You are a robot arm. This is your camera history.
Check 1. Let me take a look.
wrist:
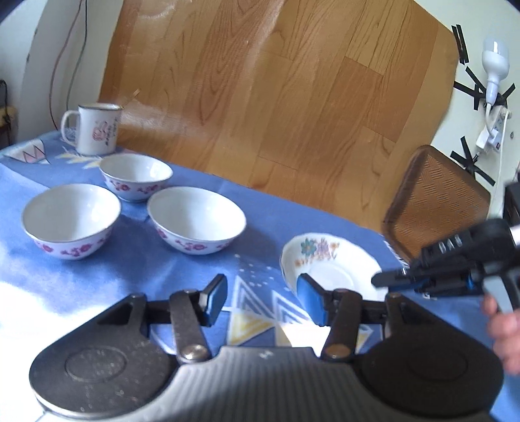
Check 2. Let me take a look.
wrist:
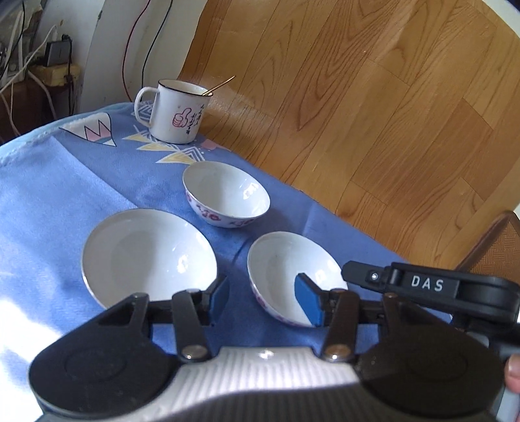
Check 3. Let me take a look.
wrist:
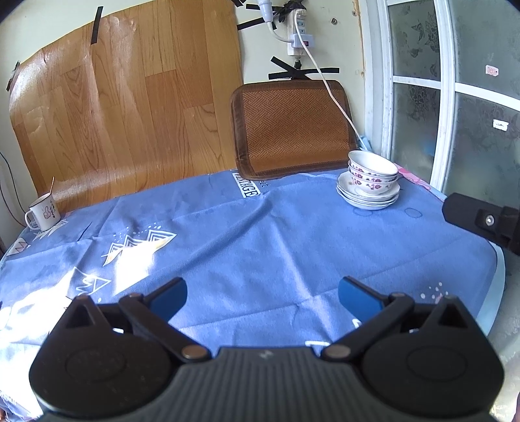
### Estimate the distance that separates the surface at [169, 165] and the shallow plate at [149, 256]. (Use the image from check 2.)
approx. 155 mm

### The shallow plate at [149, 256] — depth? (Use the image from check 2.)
approx. 165 mm

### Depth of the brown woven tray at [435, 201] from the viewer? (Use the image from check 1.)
approx. 466 mm

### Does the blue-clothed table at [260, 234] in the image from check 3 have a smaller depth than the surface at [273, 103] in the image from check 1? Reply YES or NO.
YES

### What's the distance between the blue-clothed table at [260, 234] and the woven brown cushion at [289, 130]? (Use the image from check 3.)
approx. 415 mm

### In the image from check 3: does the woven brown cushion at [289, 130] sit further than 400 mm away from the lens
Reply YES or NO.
YES

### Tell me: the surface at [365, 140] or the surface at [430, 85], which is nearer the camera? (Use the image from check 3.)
the surface at [430, 85]

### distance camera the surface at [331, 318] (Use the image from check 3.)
approx. 237 mm

